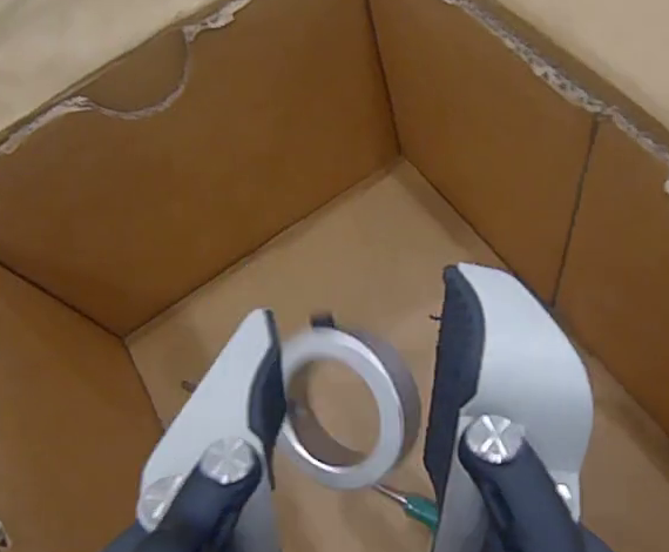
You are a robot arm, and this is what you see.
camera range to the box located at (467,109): 0.25m.
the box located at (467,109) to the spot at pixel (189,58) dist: 0.12m.
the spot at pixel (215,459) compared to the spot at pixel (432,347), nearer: The spot at pixel (215,459).
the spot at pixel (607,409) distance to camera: 0.27m.
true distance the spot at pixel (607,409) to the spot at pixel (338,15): 0.23m.
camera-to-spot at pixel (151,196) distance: 0.29m.
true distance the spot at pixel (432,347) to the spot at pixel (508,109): 0.14m.
